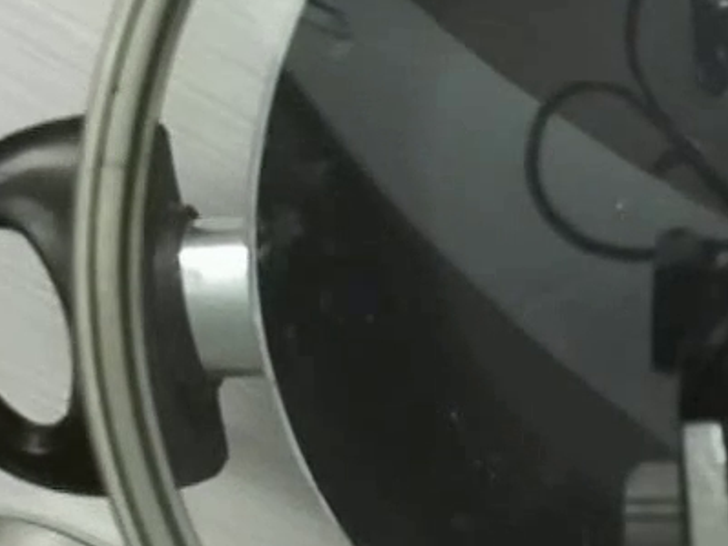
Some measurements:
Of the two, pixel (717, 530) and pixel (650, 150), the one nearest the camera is pixel (717, 530).
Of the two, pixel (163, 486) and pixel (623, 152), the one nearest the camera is pixel (623, 152).
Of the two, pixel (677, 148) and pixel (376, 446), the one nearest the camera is pixel (677, 148).
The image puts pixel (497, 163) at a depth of 8 in.
